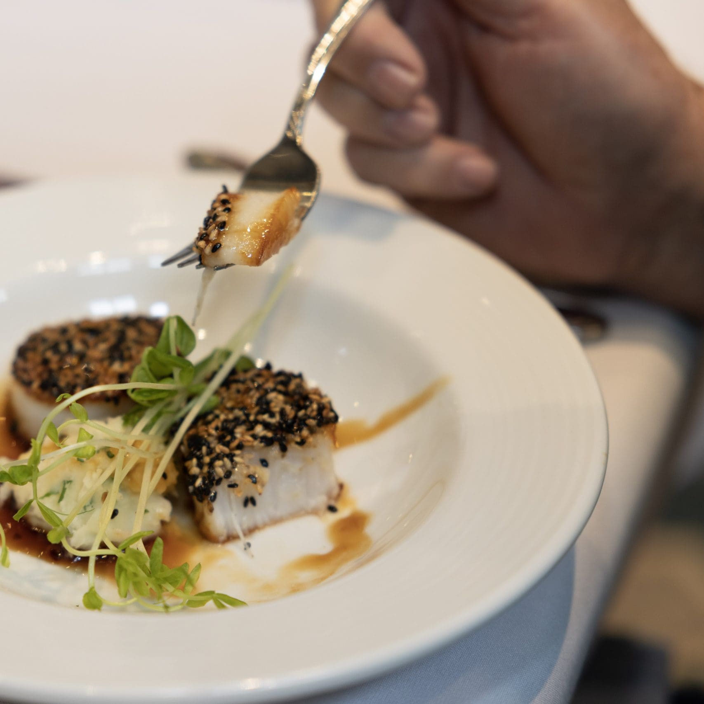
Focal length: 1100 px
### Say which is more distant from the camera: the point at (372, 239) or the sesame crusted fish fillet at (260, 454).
Looks like the point at (372, 239).

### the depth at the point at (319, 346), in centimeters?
It's roughly 38 cm from the lens.

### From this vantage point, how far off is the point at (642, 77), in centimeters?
It's about 38 cm away.

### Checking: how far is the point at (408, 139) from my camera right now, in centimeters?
Around 42 cm.

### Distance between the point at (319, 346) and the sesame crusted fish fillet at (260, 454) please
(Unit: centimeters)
It comes to 7 cm.

